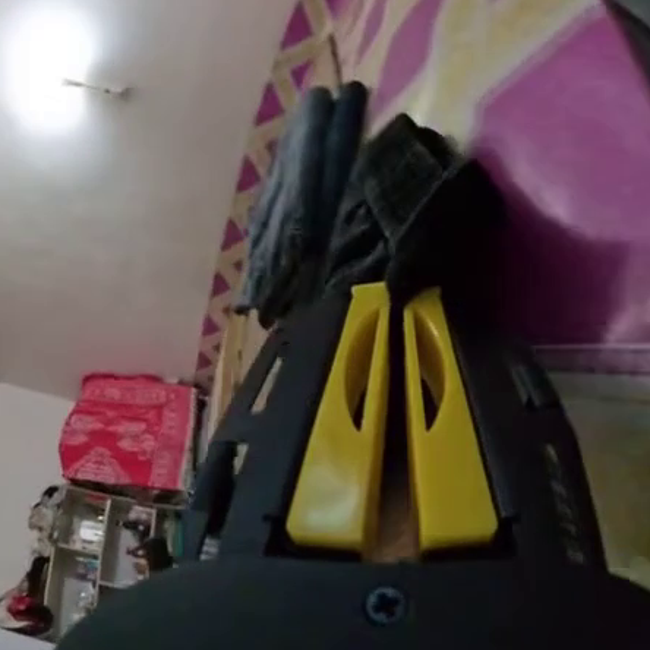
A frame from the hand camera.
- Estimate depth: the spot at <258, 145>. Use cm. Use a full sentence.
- The range from the camera to the spot at <258, 145> is 211.3 cm.
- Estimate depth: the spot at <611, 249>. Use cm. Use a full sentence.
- The range from the camera to the spot at <611, 249> is 13.6 cm.
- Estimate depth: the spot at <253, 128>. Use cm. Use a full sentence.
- The range from the camera to the spot at <253, 128> is 203.6 cm.
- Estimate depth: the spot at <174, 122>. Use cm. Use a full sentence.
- The range from the camera to the spot at <174, 122> is 197.8 cm.
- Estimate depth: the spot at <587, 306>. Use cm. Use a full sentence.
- The range from the camera to the spot at <587, 306> is 14.5 cm.
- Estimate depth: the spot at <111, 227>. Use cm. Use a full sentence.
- The range from the camera to the spot at <111, 227> is 242.4 cm.
